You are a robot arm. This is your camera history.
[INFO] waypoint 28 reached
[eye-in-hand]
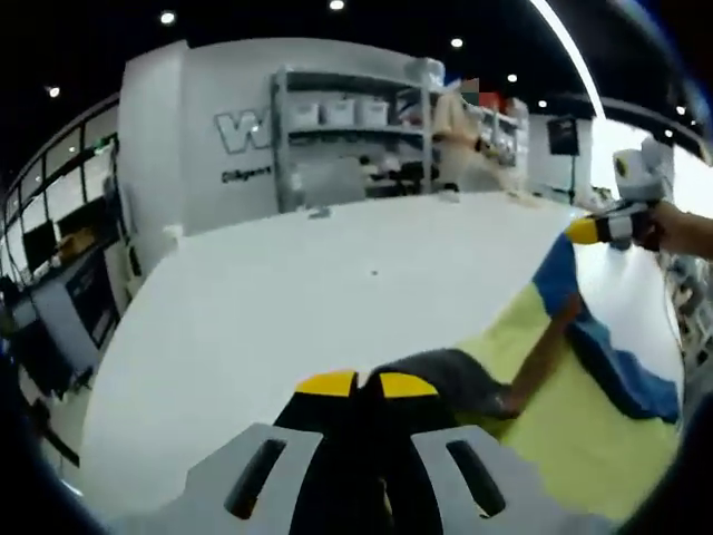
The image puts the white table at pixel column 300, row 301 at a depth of 33.1 cm.
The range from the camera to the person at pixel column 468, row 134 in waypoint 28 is 128.7 cm.
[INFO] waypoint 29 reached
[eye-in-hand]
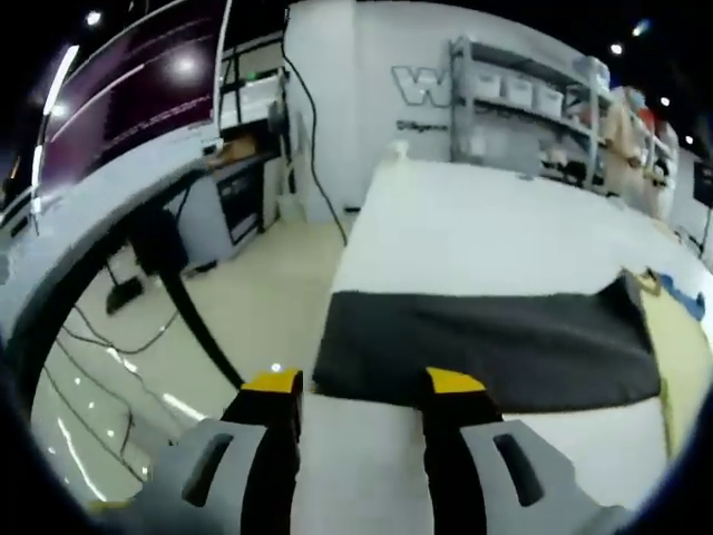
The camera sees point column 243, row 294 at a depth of 147.2 cm.
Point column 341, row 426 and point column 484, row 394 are 7.3 cm apart.
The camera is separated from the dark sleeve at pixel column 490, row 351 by 13.2 cm.
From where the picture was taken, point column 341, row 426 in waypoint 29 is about 10.4 cm away.
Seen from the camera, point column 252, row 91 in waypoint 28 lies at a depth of 177.8 cm.
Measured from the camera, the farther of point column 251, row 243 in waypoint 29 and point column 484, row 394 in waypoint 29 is point column 251, row 243 in waypoint 29.
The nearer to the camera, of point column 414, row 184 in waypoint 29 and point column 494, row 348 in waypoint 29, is point column 494, row 348 in waypoint 29.
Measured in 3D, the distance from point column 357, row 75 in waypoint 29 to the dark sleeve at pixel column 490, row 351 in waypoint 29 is 248.3 cm.
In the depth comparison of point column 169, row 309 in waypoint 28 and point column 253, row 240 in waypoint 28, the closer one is point column 169, row 309 in waypoint 28.
